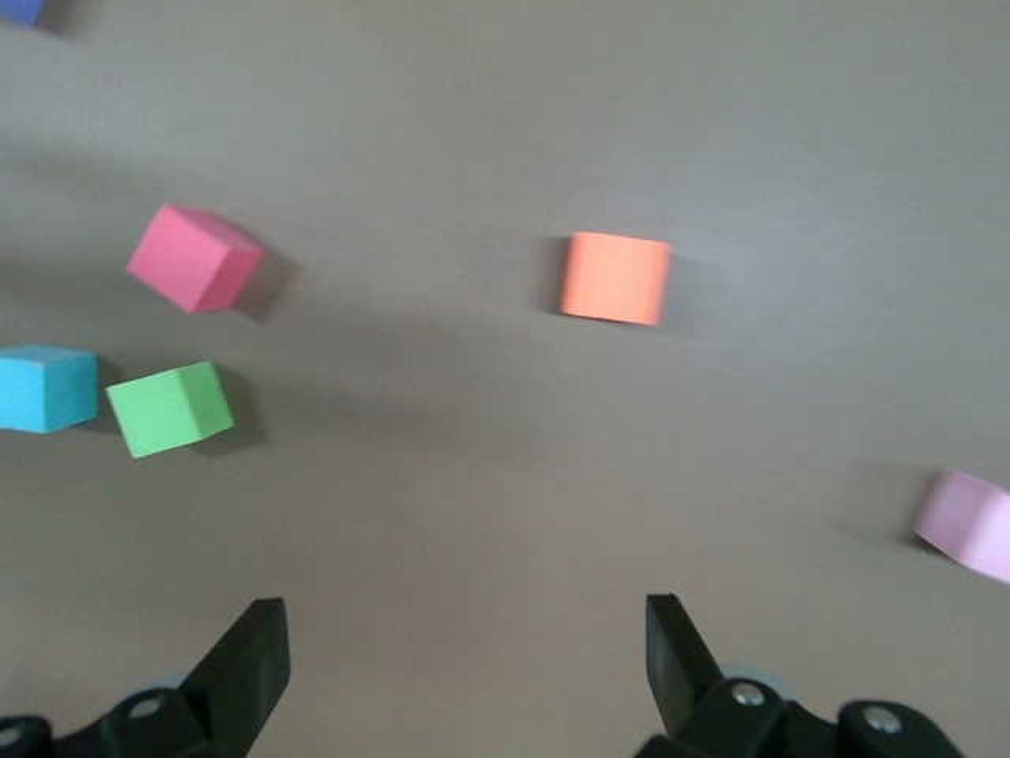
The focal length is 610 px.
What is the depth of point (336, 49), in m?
0.480
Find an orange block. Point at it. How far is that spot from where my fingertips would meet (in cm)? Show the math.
Where the fingertips would meet: pixel (468, 604), depth ≈ 16.4 cm
Orange block: pixel (616, 278), depth ≈ 43.8 cm
Ahead = object depth - fingertip depth = 43.8 - 16.4 = 27.4 cm
Right of the fingertips ≈ 8.8 cm
Down from the fingertips ≈ -13.3 cm
Straight-line distance = sqrt(ahead^2 + right^2 + down^2) = sqrt(27.4^2 + 8.8^2 + (-13.3)^2) = 31.7 cm
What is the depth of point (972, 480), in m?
0.480
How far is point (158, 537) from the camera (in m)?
0.561
